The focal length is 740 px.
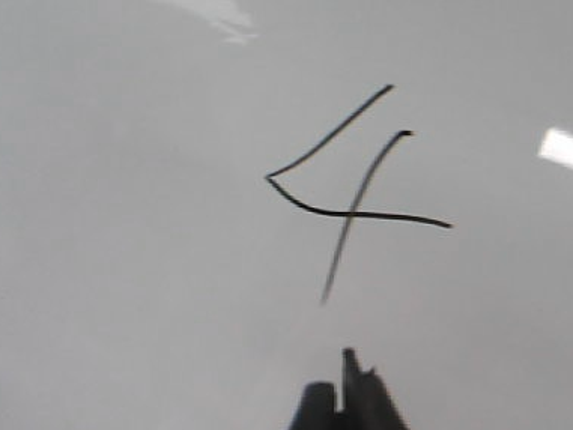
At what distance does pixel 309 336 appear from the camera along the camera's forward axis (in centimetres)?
38.5

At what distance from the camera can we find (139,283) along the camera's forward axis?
423mm

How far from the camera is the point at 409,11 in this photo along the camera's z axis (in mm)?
362

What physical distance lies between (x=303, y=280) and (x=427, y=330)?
0.070 meters

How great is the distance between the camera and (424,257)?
14.24 inches

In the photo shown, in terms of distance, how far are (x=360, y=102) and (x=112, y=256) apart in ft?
0.550

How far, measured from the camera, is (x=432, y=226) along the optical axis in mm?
360

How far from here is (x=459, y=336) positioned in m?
0.356

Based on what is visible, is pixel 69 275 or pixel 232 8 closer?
pixel 232 8

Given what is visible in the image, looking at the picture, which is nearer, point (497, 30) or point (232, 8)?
point (497, 30)

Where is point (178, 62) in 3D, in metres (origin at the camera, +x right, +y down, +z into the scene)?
(-0.059, -0.083, 0.412)

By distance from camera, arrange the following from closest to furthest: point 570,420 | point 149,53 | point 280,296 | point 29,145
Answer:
point 570,420
point 280,296
point 149,53
point 29,145

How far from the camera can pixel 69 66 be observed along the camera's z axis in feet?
1.441

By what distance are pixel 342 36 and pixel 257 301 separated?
14.4 centimetres

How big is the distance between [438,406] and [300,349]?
0.077 meters

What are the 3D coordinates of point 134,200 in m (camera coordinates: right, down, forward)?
(-0.085, -0.008, 0.424)

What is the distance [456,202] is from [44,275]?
0.246 metres

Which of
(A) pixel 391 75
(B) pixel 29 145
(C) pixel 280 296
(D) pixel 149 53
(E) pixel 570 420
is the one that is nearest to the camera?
(E) pixel 570 420

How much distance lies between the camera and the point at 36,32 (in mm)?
449

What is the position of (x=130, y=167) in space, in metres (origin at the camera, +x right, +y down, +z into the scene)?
(-0.088, -0.026, 0.425)

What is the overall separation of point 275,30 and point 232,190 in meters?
0.087

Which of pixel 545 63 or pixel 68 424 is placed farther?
pixel 68 424

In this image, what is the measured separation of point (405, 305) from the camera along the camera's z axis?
0.366m
